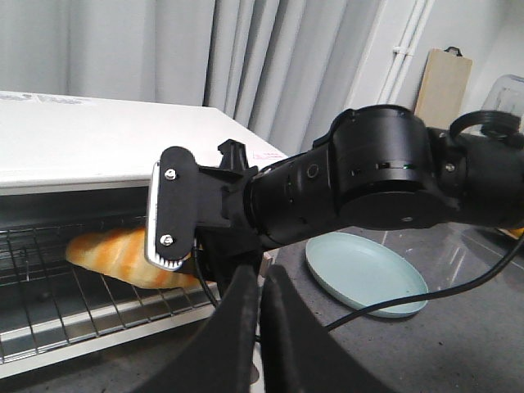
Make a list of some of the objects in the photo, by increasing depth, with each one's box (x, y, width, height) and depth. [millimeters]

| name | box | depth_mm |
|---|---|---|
| white toaster oven | [0, 92, 284, 286] | 327 |
| orange bread | [66, 228, 133, 60] | 401 |
| light blue plate | [306, 233, 122, 85] | 630 |

